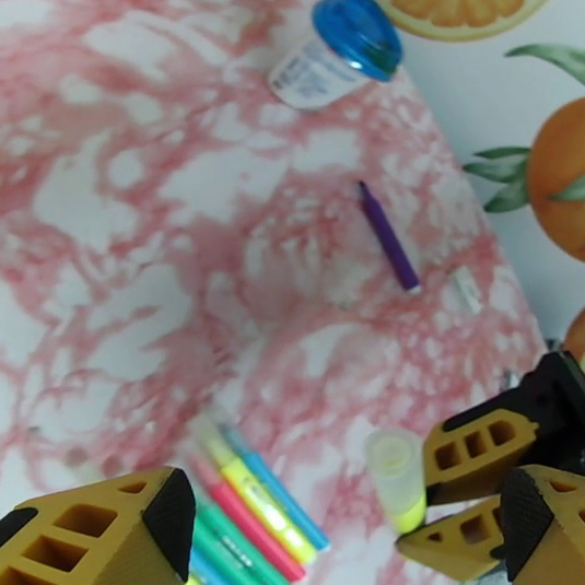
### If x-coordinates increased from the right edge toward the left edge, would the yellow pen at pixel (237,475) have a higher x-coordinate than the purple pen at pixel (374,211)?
yes

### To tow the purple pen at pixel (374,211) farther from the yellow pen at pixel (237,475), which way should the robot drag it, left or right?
right

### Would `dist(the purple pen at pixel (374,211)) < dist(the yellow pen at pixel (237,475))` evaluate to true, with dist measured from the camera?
no

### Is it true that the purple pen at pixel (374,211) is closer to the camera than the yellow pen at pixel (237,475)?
no

